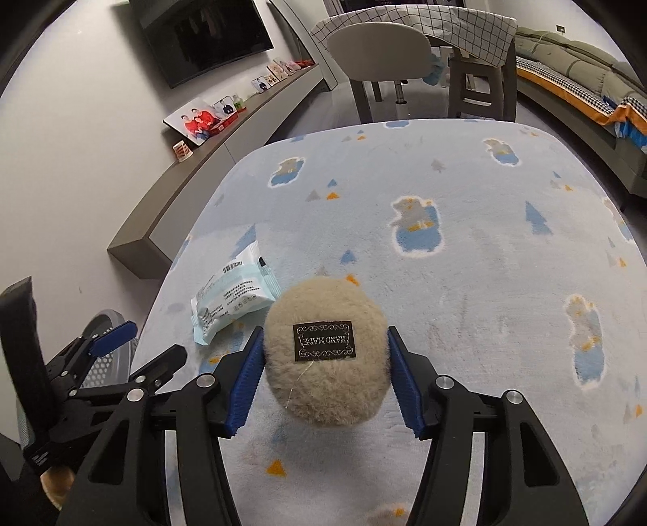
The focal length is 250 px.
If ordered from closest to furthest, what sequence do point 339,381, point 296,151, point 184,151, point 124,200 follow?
1. point 339,381
2. point 296,151
3. point 124,200
4. point 184,151

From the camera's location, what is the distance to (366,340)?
10.4 cm

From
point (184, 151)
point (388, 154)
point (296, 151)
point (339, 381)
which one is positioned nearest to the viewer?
point (339, 381)

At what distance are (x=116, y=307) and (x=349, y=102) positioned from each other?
2.355m

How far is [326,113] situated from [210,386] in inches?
88.42

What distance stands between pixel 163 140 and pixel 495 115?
1.657 m

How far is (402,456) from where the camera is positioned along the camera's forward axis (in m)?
0.132

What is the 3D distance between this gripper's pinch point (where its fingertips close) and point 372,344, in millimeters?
33

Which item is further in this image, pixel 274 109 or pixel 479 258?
pixel 274 109

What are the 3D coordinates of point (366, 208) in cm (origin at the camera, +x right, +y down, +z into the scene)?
(4.8, -7.8, 27.6)

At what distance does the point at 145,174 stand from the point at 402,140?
102.6 centimetres

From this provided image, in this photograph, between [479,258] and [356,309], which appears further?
[479,258]

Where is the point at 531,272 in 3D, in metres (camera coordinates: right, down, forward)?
(0.193, -0.004, 0.173)

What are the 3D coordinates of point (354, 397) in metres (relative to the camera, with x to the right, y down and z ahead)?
(0.012, 0.051, 0.095)

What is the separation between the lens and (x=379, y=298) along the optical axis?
208 millimetres

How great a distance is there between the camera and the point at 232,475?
14.7 cm

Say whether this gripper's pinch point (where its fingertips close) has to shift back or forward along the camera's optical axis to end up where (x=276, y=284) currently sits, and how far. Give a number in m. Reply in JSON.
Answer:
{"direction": "forward", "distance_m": 0.085}

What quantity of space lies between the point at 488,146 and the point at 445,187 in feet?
0.500

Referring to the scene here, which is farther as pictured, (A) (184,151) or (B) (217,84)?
(B) (217,84)

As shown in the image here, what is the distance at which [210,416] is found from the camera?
0.205 ft

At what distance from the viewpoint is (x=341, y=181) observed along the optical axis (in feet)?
1.047

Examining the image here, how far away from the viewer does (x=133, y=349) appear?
270mm

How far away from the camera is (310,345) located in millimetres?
102

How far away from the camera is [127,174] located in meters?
0.709

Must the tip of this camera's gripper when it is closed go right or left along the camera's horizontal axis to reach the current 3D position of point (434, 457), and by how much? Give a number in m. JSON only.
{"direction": "right", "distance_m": 0.027}

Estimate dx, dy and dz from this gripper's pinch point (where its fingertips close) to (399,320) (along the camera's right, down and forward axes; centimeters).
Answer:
(5.9, -0.1, 6.3)

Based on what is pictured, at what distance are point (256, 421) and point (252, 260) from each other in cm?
14.5
